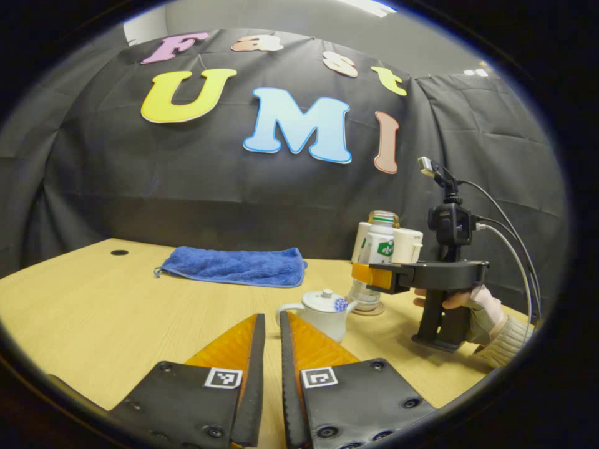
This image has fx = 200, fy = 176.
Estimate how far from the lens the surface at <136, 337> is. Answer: About 0.153 metres.
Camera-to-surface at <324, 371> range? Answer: About 0.063 metres.
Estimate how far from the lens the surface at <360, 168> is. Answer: It's 0.715 metres away.
